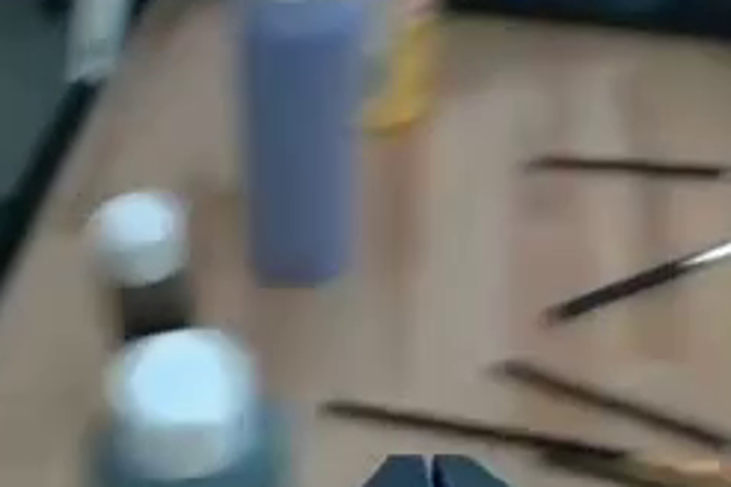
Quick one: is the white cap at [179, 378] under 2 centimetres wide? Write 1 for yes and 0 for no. 0
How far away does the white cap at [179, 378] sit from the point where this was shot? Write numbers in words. twenty-one centimetres
